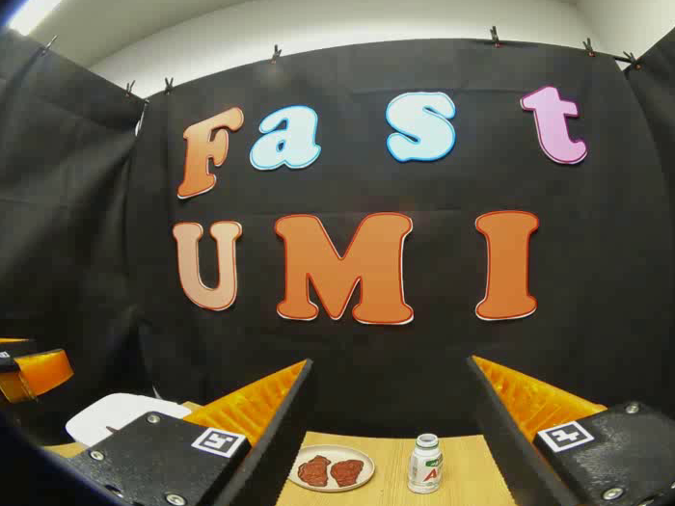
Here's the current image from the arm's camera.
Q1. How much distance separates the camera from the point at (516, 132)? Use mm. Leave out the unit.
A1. 672

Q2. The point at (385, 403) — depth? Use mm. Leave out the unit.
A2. 754

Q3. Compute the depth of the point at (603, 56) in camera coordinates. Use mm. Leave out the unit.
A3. 569

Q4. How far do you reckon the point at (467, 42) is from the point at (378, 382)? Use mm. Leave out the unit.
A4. 1209

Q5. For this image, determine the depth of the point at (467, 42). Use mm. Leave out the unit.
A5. 718

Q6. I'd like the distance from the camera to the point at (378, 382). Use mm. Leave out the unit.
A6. 762

